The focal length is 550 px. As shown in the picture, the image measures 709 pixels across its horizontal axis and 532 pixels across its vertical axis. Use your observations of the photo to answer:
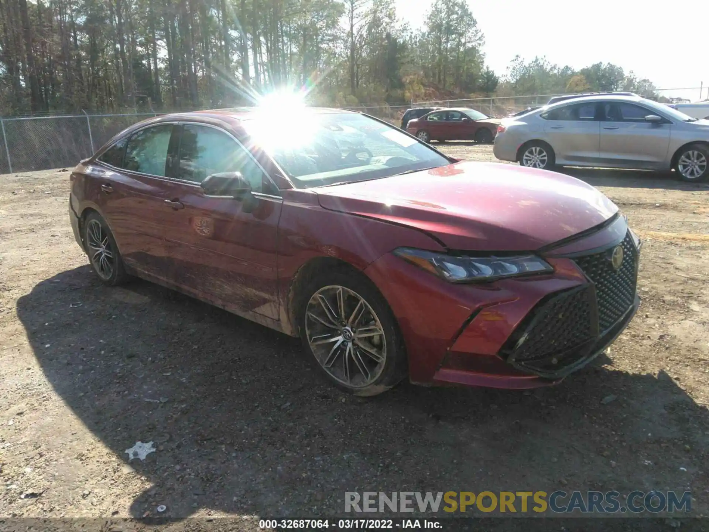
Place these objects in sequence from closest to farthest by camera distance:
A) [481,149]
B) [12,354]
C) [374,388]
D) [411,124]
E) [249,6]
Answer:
[374,388] → [12,354] → [481,149] → [411,124] → [249,6]

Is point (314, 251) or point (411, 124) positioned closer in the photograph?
point (314, 251)

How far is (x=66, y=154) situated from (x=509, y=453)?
72.5ft

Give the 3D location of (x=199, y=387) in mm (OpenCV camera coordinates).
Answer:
(-1009, 790, 3557)

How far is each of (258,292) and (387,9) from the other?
56497mm

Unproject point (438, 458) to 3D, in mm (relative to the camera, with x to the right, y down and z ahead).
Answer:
(423, 969, 2746)

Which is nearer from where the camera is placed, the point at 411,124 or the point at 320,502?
the point at 320,502

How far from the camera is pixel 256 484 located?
103 inches

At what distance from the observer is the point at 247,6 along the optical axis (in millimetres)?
42156

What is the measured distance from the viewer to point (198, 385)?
11.8ft

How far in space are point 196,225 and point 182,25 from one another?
1492 inches

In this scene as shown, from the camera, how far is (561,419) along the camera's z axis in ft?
9.90

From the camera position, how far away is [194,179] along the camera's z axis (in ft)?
13.8

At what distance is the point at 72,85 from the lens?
32719mm

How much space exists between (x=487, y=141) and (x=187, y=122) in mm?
20006

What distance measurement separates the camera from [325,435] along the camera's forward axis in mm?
2986

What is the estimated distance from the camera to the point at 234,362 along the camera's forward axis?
152 inches

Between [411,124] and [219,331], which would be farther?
[411,124]

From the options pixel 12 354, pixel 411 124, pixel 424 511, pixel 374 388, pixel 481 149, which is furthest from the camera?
pixel 411 124

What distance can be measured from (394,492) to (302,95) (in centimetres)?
5088

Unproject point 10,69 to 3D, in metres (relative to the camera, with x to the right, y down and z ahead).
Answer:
(-18.92, -10.83, 30.06)

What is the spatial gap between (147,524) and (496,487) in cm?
158

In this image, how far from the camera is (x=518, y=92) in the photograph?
67.9m
